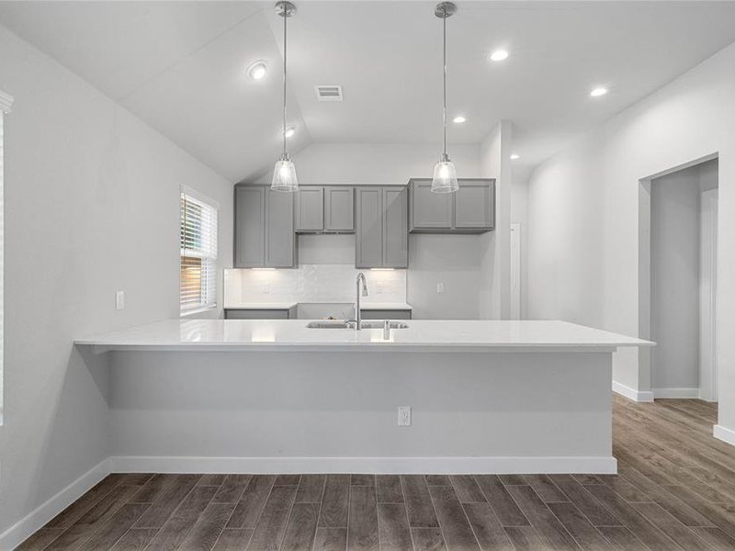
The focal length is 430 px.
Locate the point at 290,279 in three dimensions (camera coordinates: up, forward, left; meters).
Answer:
(-0.05, 5.61, 0.99)

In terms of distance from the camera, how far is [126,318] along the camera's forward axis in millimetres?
2905

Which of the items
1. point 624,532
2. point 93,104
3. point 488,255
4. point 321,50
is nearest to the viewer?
point 624,532

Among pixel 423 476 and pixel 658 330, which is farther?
pixel 658 330

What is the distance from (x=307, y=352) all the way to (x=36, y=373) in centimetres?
138

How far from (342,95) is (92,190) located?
2375 mm

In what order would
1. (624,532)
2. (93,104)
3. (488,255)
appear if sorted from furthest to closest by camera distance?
(488,255)
(93,104)
(624,532)

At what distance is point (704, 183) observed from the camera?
433 cm

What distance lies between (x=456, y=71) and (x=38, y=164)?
2.98m

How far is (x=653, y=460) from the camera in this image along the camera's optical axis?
9.70 ft

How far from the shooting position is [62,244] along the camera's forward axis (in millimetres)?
2292

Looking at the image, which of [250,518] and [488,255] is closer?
[250,518]

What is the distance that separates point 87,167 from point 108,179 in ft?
0.68

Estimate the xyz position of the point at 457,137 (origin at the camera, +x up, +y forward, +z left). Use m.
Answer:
(1.69, 5.32, -1.09)

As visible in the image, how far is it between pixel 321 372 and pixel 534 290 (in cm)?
491

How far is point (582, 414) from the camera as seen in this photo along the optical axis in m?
2.76

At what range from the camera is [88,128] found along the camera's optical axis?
2521mm

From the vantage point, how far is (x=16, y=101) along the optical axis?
199cm

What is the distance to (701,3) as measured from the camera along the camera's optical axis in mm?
2730

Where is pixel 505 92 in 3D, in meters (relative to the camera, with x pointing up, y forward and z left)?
(1.69, 4.01, -1.27)

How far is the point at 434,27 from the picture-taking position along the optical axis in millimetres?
2934

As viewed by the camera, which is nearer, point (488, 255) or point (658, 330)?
point (658, 330)

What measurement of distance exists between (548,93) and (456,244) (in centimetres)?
209
